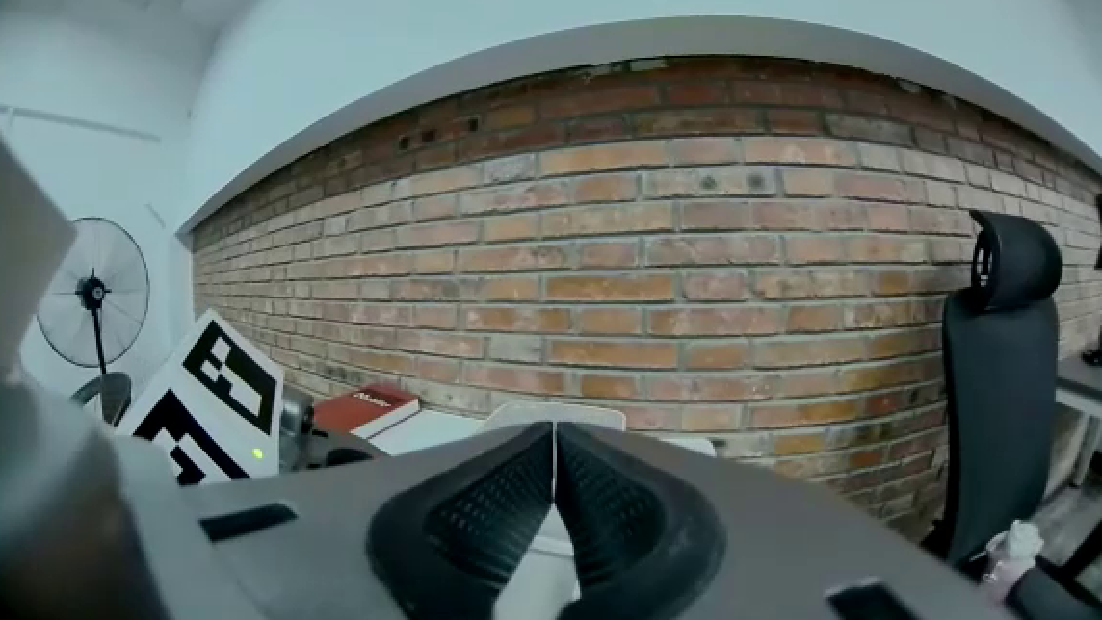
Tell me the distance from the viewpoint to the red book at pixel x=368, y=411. 0.49 meters
